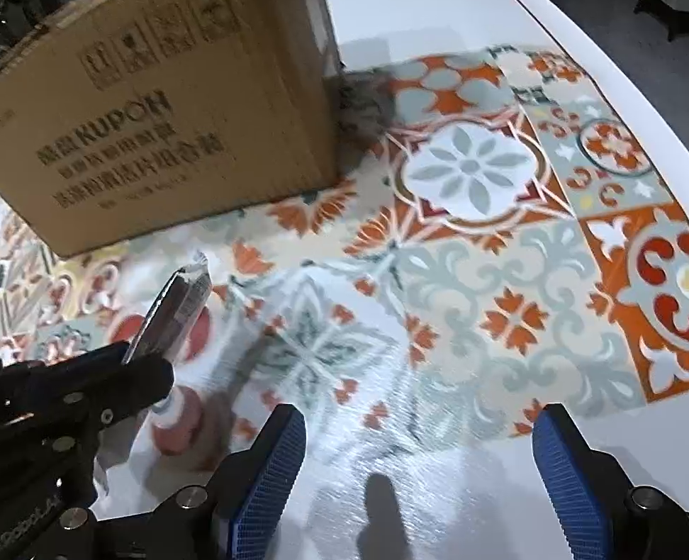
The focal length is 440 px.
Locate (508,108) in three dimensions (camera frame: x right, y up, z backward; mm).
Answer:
(101, 111, -249)

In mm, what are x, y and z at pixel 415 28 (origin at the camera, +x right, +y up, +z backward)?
(56, 230, -348)

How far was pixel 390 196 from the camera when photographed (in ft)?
0.76

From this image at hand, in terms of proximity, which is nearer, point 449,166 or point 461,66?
point 449,166

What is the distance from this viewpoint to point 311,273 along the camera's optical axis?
0.708 feet

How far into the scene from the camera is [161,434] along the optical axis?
0.19 meters

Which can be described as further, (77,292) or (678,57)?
(678,57)

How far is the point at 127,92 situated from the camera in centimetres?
18.0

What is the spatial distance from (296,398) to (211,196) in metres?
0.13

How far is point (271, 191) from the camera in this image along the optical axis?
0.24m

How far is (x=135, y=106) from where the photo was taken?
188mm

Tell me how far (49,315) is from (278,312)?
198 millimetres

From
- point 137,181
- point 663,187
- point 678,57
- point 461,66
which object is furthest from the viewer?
point 678,57

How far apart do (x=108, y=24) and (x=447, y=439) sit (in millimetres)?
226

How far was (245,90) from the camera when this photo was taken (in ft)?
0.61

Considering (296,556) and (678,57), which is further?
(678,57)

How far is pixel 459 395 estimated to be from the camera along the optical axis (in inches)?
6.36

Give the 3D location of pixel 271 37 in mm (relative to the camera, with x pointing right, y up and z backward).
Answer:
(-35, 103, -166)

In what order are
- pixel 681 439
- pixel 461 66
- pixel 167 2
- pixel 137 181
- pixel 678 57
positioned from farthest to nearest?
pixel 678 57 > pixel 461 66 > pixel 137 181 > pixel 167 2 > pixel 681 439

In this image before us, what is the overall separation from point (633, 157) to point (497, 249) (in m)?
0.11

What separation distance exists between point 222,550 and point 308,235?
17.9cm

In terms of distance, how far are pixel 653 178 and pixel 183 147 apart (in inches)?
9.96

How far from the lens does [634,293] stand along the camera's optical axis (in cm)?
16.0
